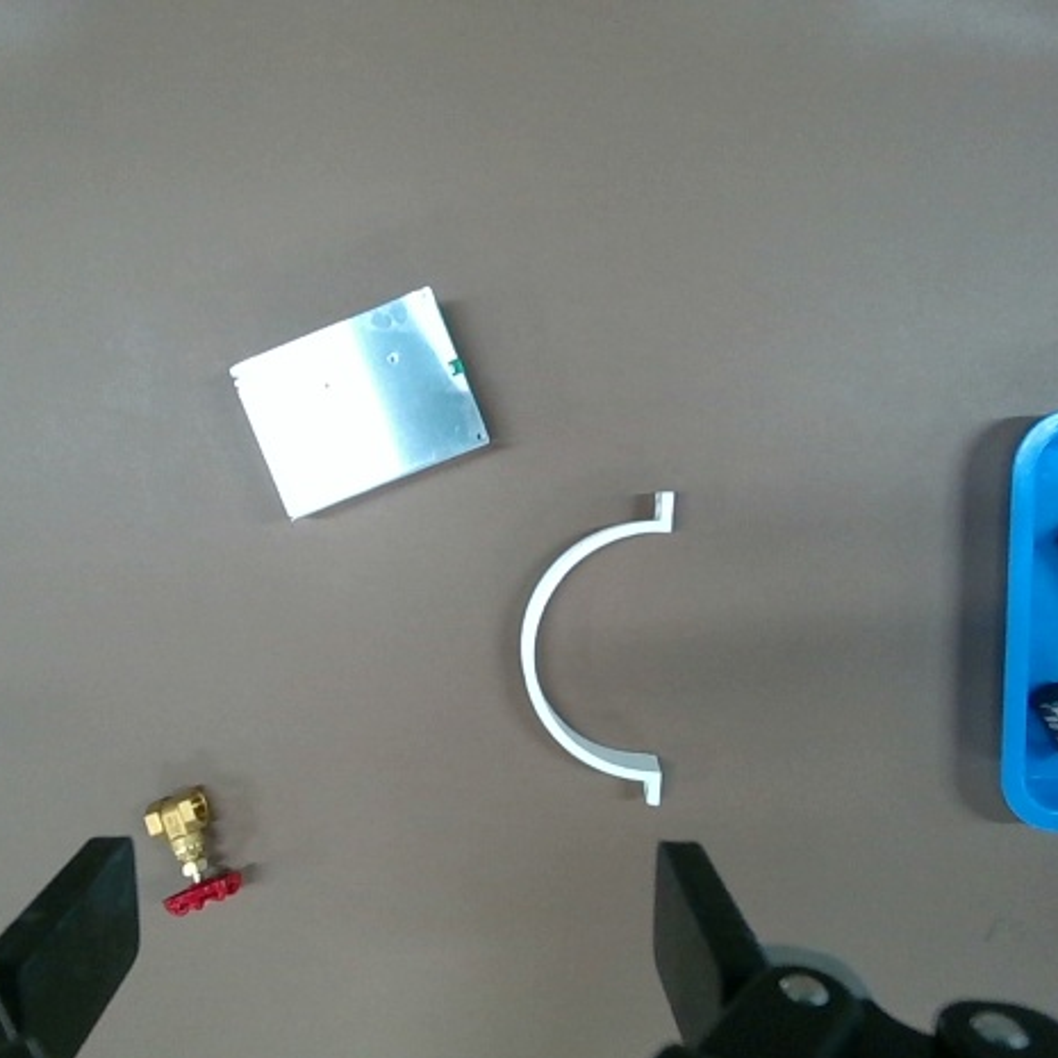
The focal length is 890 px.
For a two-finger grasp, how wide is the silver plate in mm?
129 millimetres.
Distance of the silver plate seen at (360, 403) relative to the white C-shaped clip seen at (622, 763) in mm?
279 millimetres.
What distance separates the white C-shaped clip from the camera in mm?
562 millimetres.
